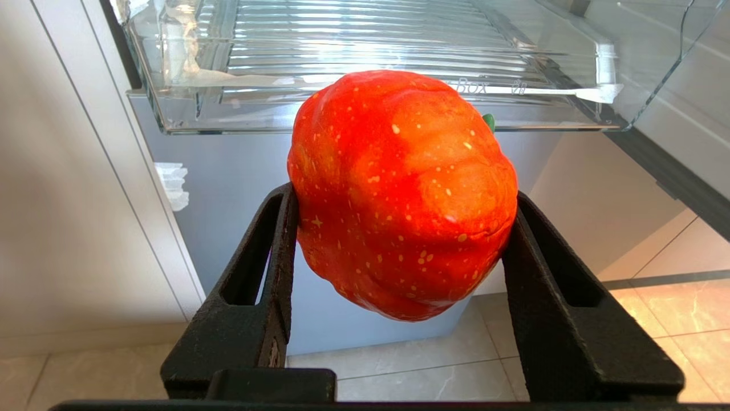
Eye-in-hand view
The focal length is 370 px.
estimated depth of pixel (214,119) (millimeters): 303
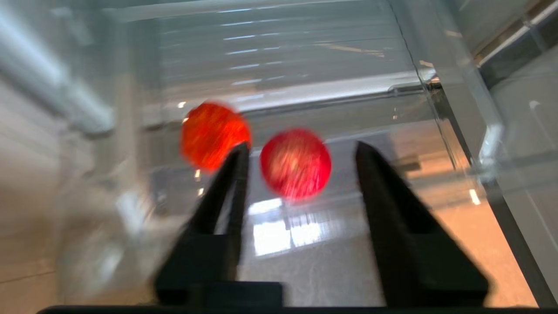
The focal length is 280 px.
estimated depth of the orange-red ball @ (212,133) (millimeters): 290
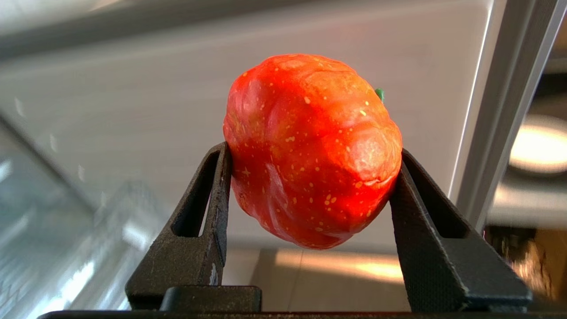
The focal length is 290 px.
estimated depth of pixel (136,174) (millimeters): 367
